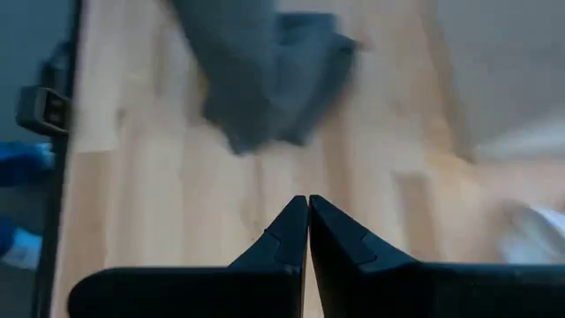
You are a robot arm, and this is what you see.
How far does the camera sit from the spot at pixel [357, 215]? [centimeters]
Depth: 34.7 cm.

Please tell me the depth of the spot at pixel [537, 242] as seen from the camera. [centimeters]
I'd estimate 32.7 cm.

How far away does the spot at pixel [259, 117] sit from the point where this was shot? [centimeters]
Its depth is about 35.3 cm.

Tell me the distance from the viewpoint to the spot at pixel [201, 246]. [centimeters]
It's about 33.0 cm away.

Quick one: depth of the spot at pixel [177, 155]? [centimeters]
Around 35.6 cm.

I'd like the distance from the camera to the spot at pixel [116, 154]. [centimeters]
Close to 35.2 cm.

